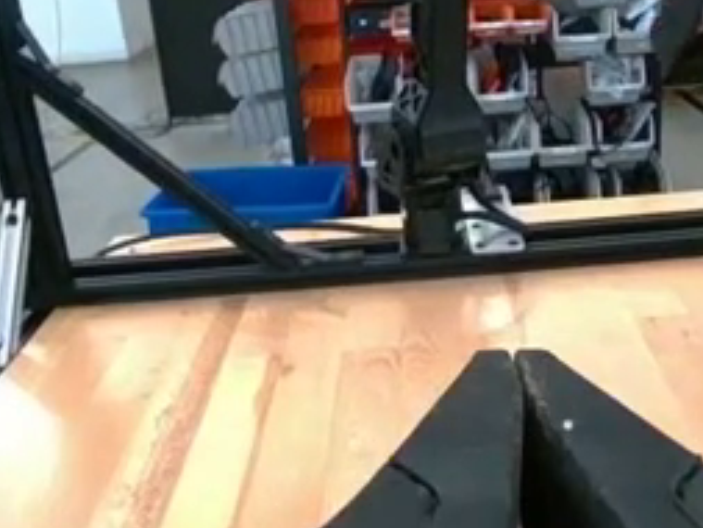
camera proximity point x=207, y=106 vs point x=295, y=473	Point x=295, y=473.
camera-to-point x=351, y=51 distance	2890 millimetres.
farther one between point x=9, y=332 and point x=343, y=112	Point x=343, y=112.
deeper of point x=671, y=523 and point x=276, y=473	Point x=276, y=473.
range point x=276, y=473 to point x=9, y=332	331 millimetres.
